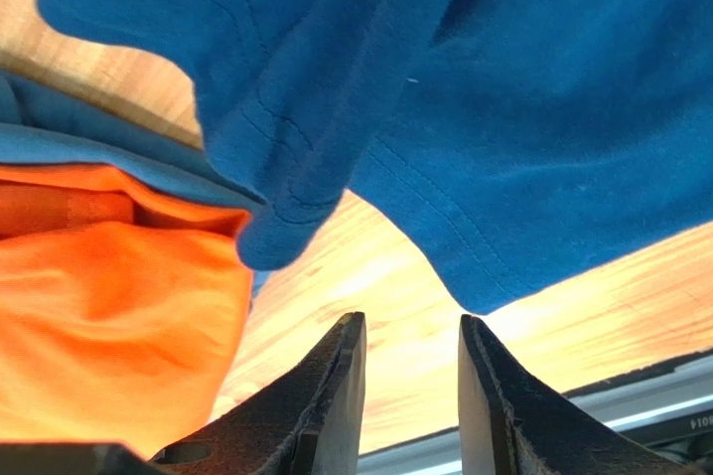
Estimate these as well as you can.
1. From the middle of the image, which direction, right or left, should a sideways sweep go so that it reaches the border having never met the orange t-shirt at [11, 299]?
right
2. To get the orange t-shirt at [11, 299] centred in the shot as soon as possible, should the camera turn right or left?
left
